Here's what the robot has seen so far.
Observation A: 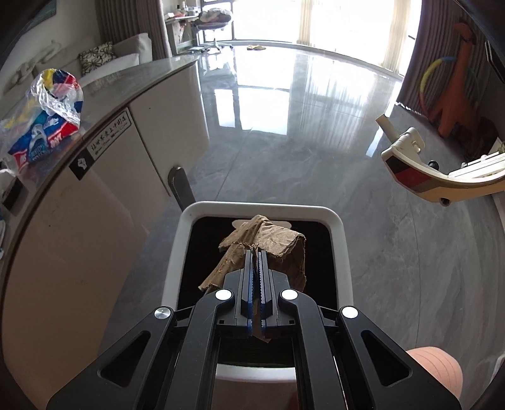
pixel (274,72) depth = 144.1 cm
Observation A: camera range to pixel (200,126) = 42.9 cm
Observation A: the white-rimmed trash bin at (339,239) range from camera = 21.6 cm
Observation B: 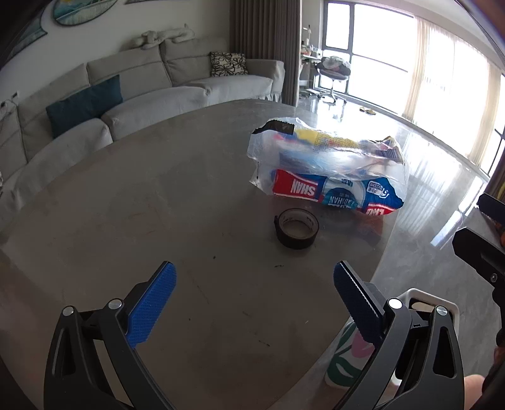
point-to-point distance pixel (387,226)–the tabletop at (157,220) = 33.0 cm
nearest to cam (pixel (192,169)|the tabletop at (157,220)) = the tabletop at (157,220)
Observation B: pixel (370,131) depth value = 175.9 cm
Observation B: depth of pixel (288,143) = 21.3 cm
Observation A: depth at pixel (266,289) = 8.4 cm
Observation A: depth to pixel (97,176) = 20.1 cm
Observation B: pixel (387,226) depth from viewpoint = 23.8 cm
